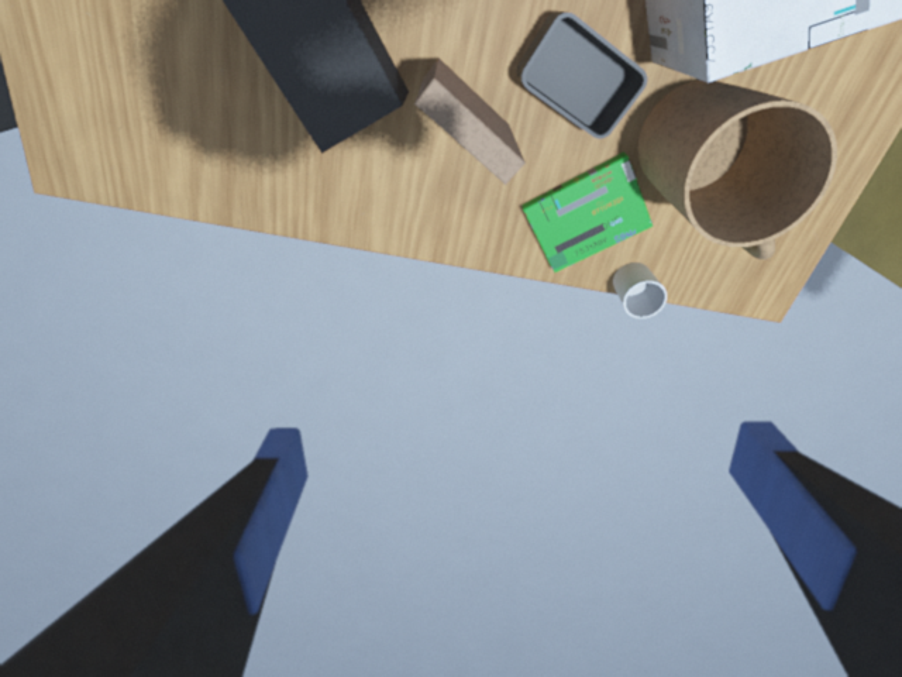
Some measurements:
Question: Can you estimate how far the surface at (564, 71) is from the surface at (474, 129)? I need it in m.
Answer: 0.122m.

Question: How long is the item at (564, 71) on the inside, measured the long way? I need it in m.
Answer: 0.067m.

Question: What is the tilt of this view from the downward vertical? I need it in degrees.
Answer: 33°.

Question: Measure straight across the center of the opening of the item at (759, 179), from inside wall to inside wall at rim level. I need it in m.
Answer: 0.077m.

